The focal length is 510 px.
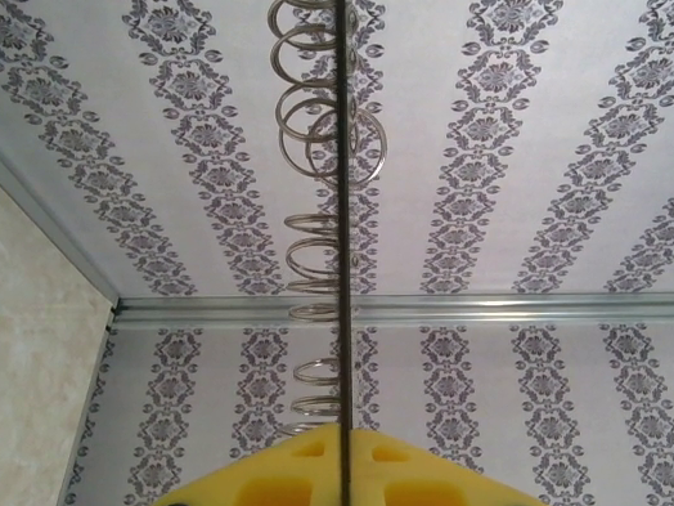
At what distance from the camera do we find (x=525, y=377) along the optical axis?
2.347ft

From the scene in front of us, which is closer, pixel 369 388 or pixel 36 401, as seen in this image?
pixel 36 401

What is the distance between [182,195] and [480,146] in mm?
332

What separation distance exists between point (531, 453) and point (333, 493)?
689 mm

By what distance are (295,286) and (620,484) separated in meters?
0.505

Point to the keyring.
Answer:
[372, 149]

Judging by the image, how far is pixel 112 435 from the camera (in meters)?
0.702

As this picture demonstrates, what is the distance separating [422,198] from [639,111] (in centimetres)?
22.9

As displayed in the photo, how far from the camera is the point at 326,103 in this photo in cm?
46.6

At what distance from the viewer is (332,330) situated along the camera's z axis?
0.773 meters

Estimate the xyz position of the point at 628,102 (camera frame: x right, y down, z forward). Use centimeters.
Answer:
(26.9, -13.9, 46.3)

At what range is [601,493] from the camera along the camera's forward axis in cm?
62.8

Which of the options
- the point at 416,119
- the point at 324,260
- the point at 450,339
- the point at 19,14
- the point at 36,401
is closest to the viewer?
the point at 19,14

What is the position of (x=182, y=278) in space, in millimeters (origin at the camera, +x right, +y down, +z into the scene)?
(-225, 38, 738)

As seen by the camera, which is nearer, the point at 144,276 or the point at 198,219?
the point at 198,219

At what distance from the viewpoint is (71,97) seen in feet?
1.528

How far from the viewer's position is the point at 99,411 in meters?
0.722

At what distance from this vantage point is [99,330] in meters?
0.679
